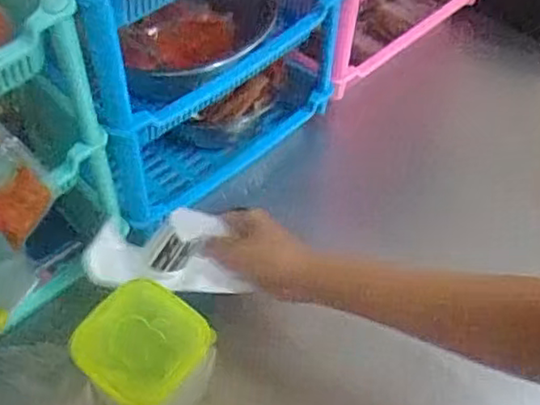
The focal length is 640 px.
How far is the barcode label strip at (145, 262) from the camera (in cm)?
58.2
